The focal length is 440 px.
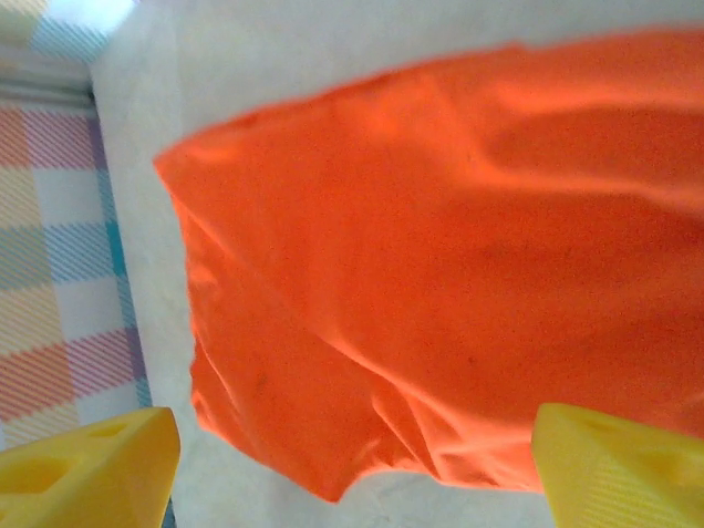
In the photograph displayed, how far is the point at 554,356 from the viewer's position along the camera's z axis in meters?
0.206

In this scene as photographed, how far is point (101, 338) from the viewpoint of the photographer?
2.200ft

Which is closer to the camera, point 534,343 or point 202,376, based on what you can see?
point 534,343

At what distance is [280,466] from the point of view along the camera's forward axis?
1.202ft

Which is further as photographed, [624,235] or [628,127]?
[624,235]

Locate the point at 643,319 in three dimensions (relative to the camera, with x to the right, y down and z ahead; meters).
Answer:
(0.127, 0.024, 0.189)

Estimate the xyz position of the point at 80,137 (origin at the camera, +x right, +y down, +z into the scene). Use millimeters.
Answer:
(-435, -202, 685)

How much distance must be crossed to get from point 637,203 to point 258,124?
254mm

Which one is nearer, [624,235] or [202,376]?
[624,235]

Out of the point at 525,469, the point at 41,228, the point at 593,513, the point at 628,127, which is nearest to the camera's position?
the point at 593,513

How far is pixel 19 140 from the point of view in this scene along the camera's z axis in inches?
24.55

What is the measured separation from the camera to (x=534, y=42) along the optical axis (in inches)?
8.93

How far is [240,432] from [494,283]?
297mm

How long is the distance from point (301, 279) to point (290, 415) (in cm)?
12.7

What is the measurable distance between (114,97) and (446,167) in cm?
53.8

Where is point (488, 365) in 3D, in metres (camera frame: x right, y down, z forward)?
(0.069, 0.051, 0.220)

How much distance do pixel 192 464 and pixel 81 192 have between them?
44.9 cm

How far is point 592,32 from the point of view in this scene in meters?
0.209

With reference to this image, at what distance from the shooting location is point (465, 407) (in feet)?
0.714

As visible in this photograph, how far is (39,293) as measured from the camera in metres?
0.619

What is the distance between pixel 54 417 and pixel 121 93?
18.29 inches

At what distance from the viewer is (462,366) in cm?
22.6

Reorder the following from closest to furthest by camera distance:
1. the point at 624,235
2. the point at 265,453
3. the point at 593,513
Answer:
the point at 593,513 < the point at 624,235 < the point at 265,453
